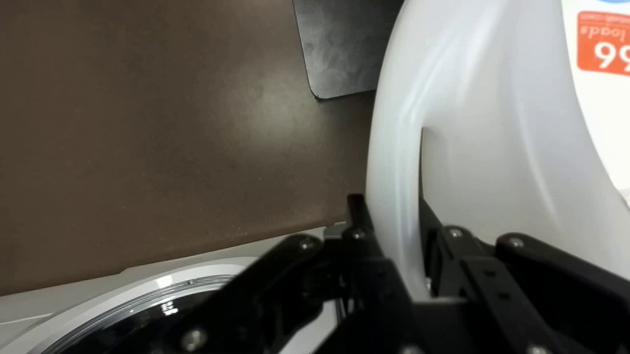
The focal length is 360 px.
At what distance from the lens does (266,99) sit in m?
1.23

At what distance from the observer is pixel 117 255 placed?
4.170 ft

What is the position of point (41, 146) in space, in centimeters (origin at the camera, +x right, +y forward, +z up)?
(-95.5, 127.4, 10.7)

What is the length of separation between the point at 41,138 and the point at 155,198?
449 mm

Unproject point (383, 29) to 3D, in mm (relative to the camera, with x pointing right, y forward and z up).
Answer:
(88, 465, 190)

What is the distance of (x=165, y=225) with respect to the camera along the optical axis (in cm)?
127.6

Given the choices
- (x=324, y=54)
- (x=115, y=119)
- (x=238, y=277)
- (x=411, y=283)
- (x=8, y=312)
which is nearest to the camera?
(x=238, y=277)

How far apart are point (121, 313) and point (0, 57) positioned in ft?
3.44

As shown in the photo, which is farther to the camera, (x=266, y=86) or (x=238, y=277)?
(x=266, y=86)

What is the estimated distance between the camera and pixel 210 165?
1.26m

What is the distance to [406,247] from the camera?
143 mm

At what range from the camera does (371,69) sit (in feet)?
1.55

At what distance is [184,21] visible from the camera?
4.035 ft

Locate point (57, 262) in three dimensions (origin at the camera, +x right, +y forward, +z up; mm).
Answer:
(-899, 1271, -298)

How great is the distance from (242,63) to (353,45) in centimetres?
84.0

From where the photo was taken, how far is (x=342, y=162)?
4.049 feet

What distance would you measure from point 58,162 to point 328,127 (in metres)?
0.95

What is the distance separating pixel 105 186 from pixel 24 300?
1.343 feet

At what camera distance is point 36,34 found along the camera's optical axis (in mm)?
1238

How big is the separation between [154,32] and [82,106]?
14.17 inches

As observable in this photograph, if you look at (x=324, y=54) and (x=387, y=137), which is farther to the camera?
(x=324, y=54)

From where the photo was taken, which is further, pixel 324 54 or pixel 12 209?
pixel 12 209

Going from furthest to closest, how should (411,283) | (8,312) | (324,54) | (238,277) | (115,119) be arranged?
(115,119)
(8,312)
(324,54)
(411,283)
(238,277)
